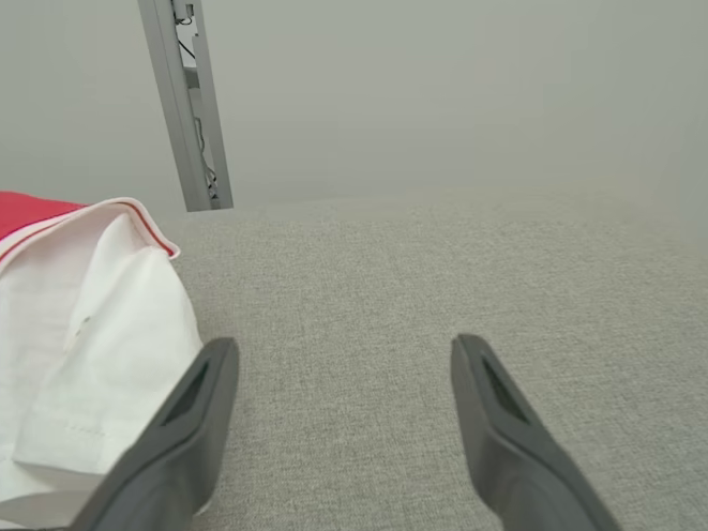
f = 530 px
Prompt: Depth of the spot at pixel <38, 8> from the viewer? Round it. Write numbers in words.
Response: Sixty-one centimetres.

Prompt: Which one is farther, camera-wise: the spot at pixel <259, 200> or the spot at pixel <270, 518>?
Response: The spot at pixel <259, 200>.

Prompt: depth from camera for the spot at pixel <147, 137>
Round it. Write numbers in words.
Response: Seventy centimetres.

Prompt: Report the depth value at the spot at pixel <178, 136>. Round it. Write numbers in words.
Response: Seventy-one centimetres.

Prompt: How much distance separates the camera from the spot at pixel <373, 502>? Round it. Write numbers in words.
Response: Twenty centimetres.

Prompt: Please compute the straight-line distance between the spot at pixel <373, 502> and the spot at pixel <259, 200>. Round it. Write numbers in words.
Response: Sixty-two centimetres.

